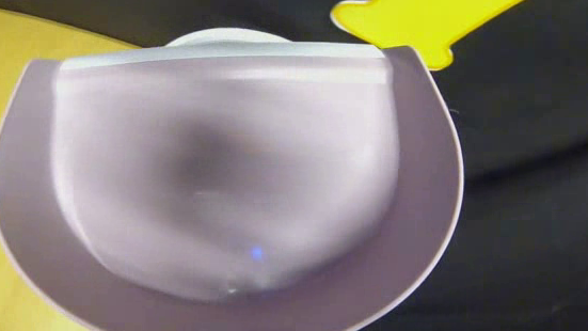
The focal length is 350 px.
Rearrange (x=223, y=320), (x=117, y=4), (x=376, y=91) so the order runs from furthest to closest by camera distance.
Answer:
1. (x=117, y=4)
2. (x=376, y=91)
3. (x=223, y=320)

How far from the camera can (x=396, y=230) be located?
0.514 feet

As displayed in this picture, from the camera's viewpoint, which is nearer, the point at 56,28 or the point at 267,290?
the point at 267,290

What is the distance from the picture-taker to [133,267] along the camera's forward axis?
5.71 inches

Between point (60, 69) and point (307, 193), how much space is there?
162 mm

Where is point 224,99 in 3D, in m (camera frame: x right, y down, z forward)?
(-0.035, -0.039, 0.173)

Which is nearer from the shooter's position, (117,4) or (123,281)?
(123,281)

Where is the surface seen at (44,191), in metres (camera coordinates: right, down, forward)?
(-0.125, 0.015, 0.139)

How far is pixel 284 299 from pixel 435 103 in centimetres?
13.1

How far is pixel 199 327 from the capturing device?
119mm

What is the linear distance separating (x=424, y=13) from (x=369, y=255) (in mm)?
322

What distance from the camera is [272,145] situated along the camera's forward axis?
0.17m

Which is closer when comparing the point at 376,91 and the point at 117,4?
the point at 376,91

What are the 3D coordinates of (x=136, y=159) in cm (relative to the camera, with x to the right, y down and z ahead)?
(-8.1, -0.4, 16.2)

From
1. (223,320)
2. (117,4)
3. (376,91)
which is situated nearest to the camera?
(223,320)

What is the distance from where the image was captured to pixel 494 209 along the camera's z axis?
546mm

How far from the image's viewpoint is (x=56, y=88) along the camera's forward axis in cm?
15.6

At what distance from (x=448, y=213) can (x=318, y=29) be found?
36.3 centimetres

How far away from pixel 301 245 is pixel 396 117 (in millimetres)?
94

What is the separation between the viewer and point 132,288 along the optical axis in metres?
0.14

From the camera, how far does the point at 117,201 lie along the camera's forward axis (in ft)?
0.51

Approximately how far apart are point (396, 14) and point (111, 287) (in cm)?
39.9

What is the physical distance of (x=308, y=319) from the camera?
123mm
